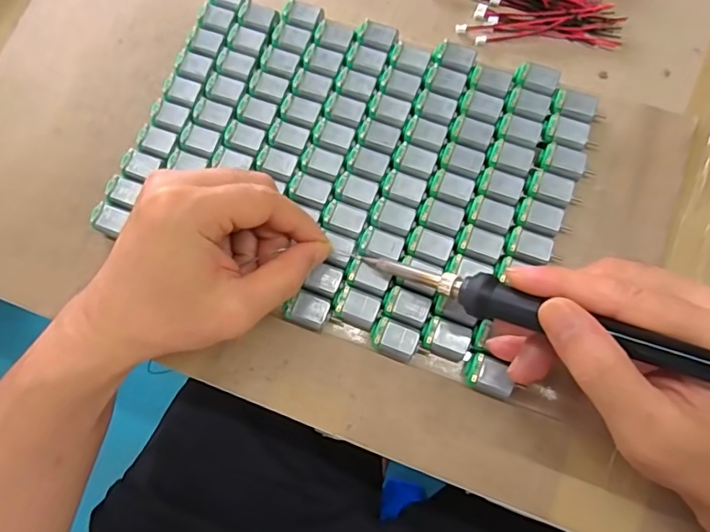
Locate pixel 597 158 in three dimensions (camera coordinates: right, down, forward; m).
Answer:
(0.151, -0.067, 0.325)

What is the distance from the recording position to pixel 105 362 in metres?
0.256

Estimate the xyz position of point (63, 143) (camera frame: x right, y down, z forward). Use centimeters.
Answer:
(-19.6, -8.3, 35.1)

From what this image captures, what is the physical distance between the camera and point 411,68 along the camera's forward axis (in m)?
0.336

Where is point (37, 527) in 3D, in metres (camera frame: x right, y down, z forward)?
(-0.173, 0.143, 0.284)

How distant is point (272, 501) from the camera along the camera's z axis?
39.6 cm

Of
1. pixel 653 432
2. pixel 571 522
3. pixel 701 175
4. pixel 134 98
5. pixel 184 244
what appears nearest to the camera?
pixel 653 432

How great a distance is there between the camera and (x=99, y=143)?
0.351 m

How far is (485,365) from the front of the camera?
293mm

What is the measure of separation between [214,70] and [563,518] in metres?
0.345

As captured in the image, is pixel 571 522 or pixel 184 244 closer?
pixel 184 244

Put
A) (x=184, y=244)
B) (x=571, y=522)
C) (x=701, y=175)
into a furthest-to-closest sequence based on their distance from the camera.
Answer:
(x=701, y=175) > (x=571, y=522) > (x=184, y=244)

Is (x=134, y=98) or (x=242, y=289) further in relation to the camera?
(x=134, y=98)

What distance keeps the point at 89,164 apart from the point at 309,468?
0.901 feet

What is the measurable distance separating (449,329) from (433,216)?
2.66 inches

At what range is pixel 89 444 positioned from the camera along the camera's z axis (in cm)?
29.6

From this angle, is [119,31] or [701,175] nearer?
[701,175]

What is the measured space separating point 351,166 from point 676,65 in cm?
22.2

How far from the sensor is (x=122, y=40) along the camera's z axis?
37.2 cm

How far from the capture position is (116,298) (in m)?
0.245

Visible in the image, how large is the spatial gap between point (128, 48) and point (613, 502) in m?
0.422

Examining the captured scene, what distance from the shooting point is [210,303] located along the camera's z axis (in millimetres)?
248

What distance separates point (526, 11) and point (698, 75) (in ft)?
0.385
